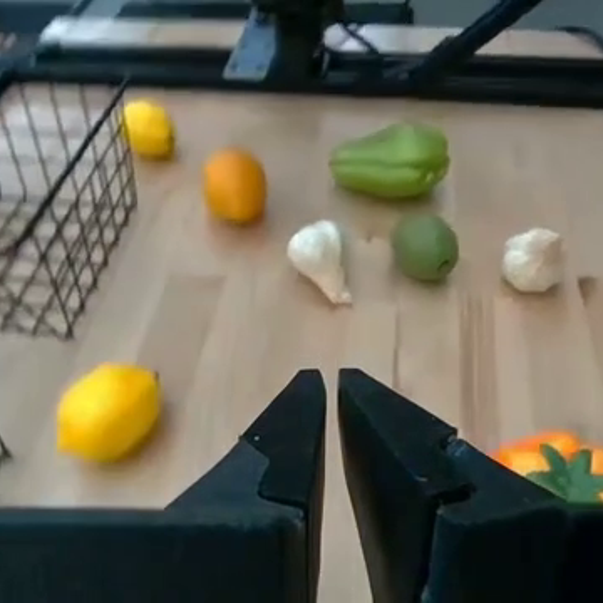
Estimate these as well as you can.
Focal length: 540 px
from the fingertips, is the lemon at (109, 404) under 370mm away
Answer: yes
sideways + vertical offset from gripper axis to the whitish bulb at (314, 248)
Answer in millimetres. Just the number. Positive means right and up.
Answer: [18, -46]
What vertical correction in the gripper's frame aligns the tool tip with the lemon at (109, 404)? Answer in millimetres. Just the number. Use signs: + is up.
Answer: -113
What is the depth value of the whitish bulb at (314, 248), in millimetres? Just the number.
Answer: 421
